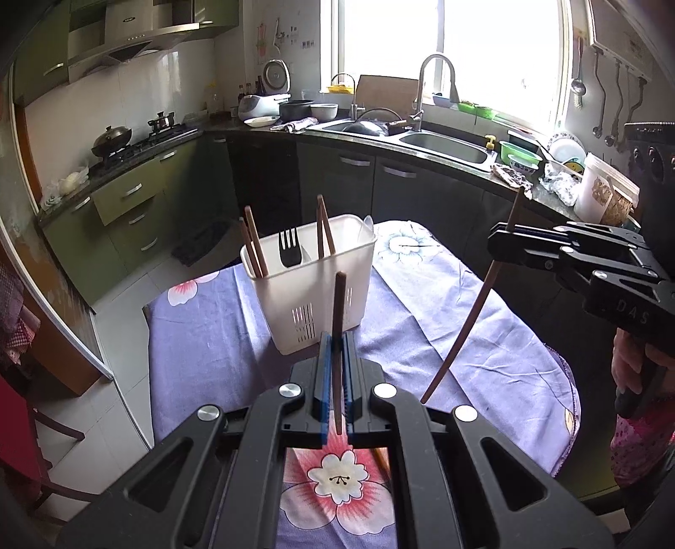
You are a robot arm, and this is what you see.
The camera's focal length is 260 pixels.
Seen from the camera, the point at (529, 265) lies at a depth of 11.3 cm.
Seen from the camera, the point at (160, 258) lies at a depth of 157.1 cm.
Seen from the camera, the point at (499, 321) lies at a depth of 37.9 cm.
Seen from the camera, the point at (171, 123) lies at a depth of 135.9 cm.
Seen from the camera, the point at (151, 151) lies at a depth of 115.9 cm.
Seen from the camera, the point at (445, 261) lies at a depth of 49.1 cm.
